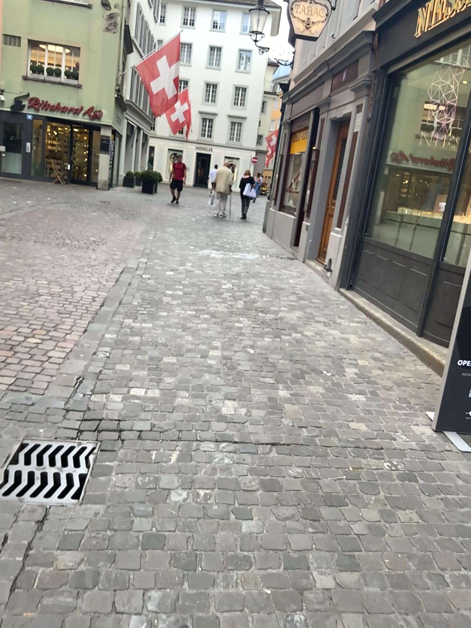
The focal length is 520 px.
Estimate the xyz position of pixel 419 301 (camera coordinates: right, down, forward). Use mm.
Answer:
(1712, -50, 4852)

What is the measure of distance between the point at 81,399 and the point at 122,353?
30.2 inches

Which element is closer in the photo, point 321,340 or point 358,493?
point 358,493

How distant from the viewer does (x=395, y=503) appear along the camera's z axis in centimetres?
237

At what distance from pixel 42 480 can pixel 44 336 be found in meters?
1.81

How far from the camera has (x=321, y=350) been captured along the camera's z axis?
438 centimetres

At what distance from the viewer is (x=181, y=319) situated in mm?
4711

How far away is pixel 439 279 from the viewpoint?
4.58 meters

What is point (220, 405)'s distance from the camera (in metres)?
3.18

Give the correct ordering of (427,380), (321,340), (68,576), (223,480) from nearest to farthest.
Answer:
(68,576) → (223,480) → (427,380) → (321,340)

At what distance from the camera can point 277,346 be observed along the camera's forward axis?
436 cm

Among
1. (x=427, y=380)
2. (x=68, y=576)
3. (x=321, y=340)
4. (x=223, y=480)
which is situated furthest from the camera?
(x=321, y=340)

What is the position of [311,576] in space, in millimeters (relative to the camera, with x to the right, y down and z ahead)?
(275, 964, 1876)

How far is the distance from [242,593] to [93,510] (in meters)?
0.70

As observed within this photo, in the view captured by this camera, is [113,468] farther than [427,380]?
No

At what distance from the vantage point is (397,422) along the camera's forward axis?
10.5 ft

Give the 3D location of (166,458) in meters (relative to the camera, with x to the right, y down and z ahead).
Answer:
(-0.33, 0.74, 2.54)

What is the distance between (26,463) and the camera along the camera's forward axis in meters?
2.38

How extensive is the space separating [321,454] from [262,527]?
0.72m

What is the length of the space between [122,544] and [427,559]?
116cm

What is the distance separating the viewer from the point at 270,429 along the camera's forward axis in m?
2.94

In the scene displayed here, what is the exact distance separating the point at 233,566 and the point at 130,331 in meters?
2.62

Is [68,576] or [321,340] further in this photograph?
[321,340]
